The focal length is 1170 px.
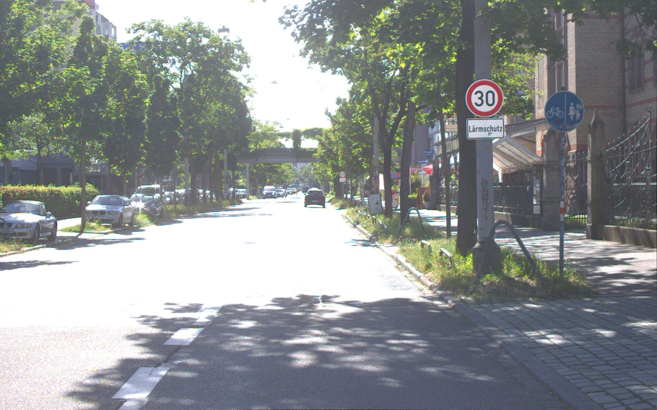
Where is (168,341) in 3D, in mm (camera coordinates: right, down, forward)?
(-1607, 1428, 11957)

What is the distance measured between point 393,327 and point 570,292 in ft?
12.8

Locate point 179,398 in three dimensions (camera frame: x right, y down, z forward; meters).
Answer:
(-1.09, 1.45, 8.69)

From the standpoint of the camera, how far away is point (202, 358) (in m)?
10.8

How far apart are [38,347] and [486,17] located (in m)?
12.1

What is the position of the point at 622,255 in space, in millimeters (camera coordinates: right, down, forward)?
(5608, 1025, 22163)

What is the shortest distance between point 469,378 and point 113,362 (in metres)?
3.25

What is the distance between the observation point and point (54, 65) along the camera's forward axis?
34053 millimetres

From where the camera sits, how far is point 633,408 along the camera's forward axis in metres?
8.04

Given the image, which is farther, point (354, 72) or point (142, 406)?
point (354, 72)

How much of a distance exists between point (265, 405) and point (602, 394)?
8.10 feet

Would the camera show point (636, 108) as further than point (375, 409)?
Yes

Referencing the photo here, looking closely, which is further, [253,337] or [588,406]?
[253,337]

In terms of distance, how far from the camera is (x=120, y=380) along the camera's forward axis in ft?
30.8

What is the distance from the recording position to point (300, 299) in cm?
1656

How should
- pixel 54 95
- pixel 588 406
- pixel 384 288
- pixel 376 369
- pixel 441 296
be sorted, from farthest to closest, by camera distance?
1. pixel 54 95
2. pixel 384 288
3. pixel 441 296
4. pixel 376 369
5. pixel 588 406

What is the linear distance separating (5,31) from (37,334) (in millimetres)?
20783

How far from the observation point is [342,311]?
15.0m

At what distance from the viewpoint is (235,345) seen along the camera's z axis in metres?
11.8

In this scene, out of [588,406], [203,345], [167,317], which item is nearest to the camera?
[588,406]

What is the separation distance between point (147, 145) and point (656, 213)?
36.5m

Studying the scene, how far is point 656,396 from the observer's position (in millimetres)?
8379

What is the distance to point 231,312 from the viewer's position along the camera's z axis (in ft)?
49.1
